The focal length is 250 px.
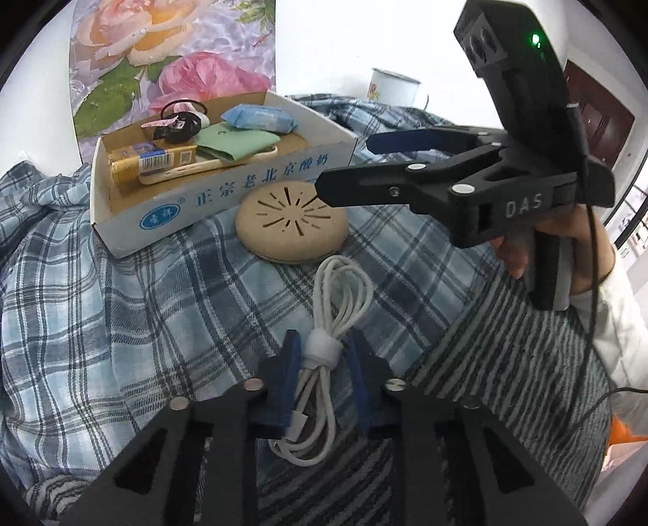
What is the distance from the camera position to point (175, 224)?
0.502 feet

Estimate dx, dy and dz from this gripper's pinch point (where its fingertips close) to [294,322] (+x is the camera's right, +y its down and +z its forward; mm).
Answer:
(-16, -7, 7)

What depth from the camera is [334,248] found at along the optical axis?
0.535ft

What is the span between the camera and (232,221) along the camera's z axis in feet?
0.543

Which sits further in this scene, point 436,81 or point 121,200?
point 436,81

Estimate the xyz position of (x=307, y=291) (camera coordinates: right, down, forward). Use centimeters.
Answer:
(-1.0, 1.1, 14.9)

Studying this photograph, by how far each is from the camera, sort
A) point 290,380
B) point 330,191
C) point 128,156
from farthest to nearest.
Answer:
point 128,156, point 330,191, point 290,380

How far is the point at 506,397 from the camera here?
108 millimetres

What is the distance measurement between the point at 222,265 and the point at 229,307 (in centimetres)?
2.9

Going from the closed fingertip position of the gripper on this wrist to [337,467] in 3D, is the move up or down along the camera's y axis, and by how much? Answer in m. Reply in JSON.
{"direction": "down", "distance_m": 0.051}

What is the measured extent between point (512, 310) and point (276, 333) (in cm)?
17.6

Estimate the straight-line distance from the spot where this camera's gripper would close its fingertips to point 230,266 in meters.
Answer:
0.072

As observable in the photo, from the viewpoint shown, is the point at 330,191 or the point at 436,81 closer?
the point at 330,191

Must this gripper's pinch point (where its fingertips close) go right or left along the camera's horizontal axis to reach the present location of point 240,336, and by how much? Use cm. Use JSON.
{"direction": "left", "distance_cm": 4.5}

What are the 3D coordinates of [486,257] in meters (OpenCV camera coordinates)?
(0.156, -0.015, 0.201)

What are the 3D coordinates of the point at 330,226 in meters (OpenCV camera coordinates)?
(0.005, -0.031, 0.165)

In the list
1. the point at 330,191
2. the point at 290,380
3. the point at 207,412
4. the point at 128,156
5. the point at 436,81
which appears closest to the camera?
the point at 207,412

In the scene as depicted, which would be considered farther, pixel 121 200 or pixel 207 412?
pixel 121 200

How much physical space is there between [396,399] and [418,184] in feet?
0.241

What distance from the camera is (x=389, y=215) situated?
0.692 feet

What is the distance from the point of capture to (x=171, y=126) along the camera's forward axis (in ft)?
0.583

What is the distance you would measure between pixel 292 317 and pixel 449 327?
9.8cm

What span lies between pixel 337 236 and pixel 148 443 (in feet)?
0.500

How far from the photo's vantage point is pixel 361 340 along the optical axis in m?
0.103

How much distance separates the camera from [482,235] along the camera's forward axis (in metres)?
0.067

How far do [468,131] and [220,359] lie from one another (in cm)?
21.3

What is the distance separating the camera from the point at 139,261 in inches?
5.60
